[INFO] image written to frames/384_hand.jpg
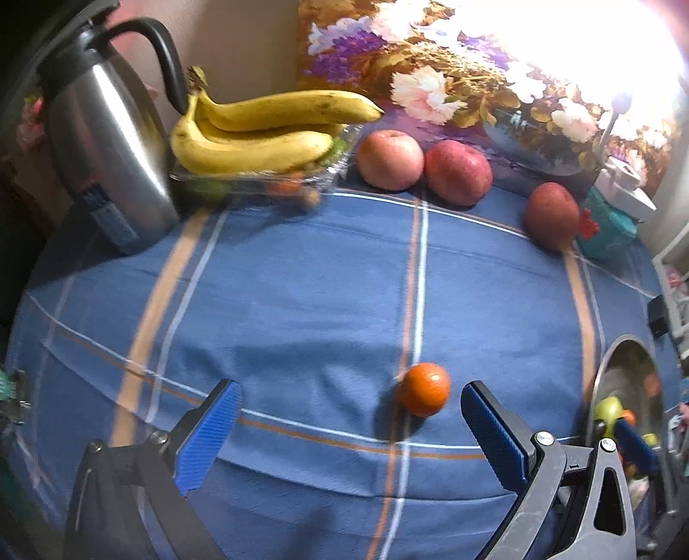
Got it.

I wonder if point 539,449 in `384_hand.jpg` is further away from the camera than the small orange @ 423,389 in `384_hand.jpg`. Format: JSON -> {"estimate": false}
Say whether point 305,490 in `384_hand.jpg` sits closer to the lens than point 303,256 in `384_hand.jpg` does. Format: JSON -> {"estimate": true}
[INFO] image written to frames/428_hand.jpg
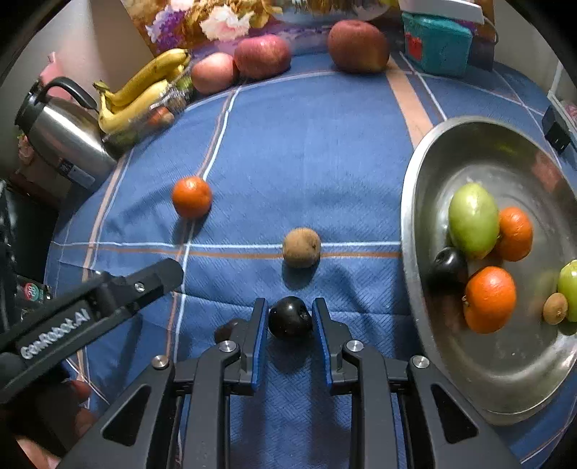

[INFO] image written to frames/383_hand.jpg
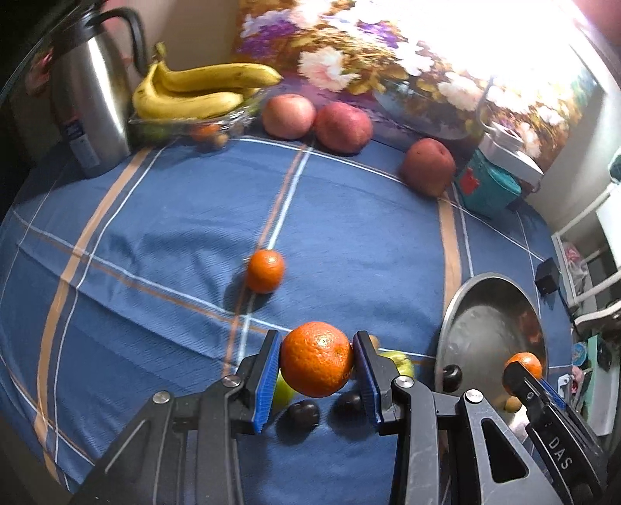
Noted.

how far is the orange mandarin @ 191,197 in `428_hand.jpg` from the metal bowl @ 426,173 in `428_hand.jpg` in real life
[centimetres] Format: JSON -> {"estimate_cm": 17.4}
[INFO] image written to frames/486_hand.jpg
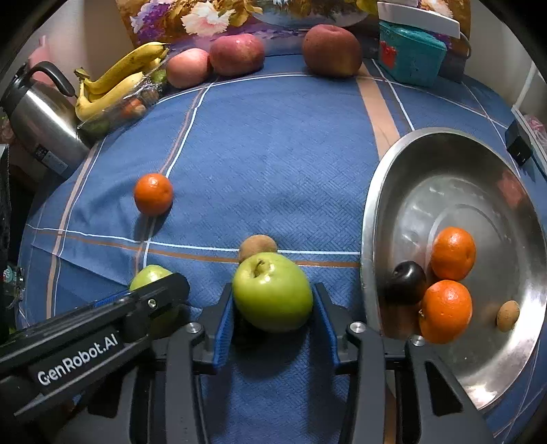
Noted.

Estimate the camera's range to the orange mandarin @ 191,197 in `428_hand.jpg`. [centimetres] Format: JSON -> {"estimate_cm": 16.4}
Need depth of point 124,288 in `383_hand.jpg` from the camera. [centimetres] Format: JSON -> {"estimate_cm": 17.7}
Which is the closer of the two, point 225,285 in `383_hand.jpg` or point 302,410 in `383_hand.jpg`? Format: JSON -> {"estimate": "point 302,410 in `383_hand.jpg`"}
